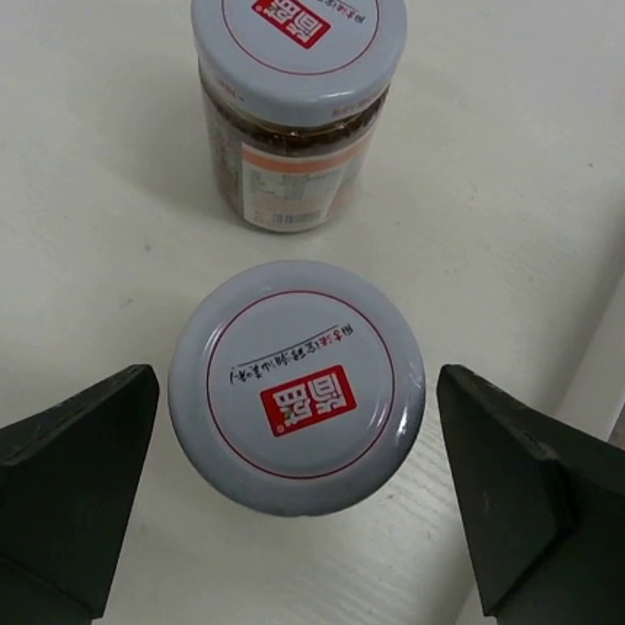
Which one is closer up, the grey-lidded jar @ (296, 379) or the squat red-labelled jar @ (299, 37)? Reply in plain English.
The closer one is the grey-lidded jar.
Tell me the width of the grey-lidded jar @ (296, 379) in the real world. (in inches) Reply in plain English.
Something like 2.4 inches.
